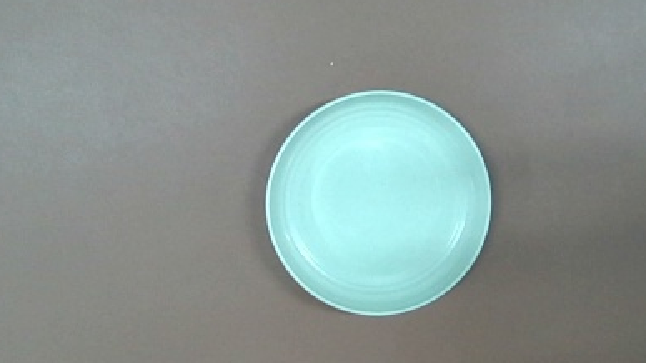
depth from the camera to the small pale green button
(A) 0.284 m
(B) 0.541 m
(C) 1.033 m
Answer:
(B)
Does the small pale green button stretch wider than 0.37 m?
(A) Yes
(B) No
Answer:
(B)
